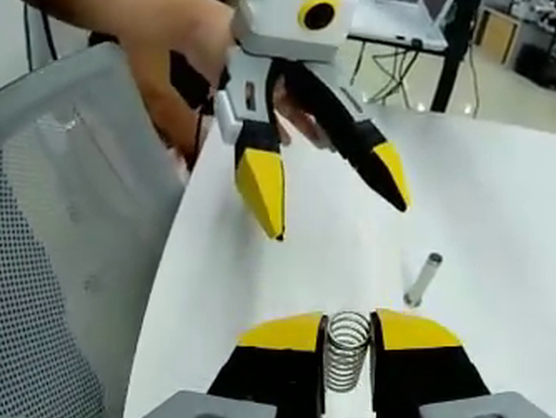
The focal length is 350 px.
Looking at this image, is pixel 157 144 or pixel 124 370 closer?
pixel 124 370

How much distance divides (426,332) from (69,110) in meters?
0.277

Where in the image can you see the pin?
(423, 280)

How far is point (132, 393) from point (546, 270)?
41.2cm

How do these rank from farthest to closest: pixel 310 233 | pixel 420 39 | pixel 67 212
pixel 420 39 → pixel 310 233 → pixel 67 212

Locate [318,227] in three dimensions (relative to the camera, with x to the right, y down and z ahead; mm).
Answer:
(40, 18, 347)

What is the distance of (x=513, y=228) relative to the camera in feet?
1.175

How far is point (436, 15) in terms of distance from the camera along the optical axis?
402 mm

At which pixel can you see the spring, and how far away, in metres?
(350, 350), 0.118 metres

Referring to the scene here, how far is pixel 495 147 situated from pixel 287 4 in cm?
49.1

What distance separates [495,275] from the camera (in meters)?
0.304

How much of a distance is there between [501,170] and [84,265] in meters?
0.546

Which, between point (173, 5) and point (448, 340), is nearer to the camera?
point (448, 340)

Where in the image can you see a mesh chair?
[42,267]

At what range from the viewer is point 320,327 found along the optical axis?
0.104 m

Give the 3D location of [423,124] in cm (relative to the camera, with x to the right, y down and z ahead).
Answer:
(24.7, -14.3, 55.1)

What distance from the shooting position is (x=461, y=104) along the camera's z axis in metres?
2.745

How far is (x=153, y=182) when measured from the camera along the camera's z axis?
0.335m

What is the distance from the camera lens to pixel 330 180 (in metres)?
0.408

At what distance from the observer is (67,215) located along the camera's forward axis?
23.2cm
